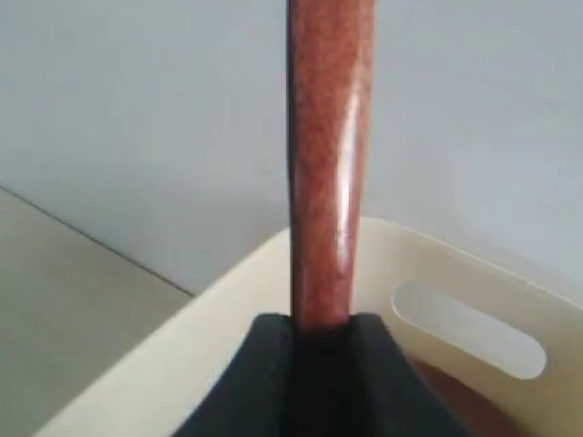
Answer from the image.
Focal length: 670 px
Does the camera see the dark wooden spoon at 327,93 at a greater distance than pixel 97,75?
no
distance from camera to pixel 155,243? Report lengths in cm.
approx. 46.5 centimeters
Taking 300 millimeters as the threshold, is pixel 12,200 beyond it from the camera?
yes
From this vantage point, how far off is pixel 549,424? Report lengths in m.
approx. 0.316 meters
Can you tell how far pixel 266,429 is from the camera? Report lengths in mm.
approx. 81 millimeters
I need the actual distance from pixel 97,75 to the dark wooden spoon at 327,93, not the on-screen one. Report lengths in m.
approx. 0.364 meters
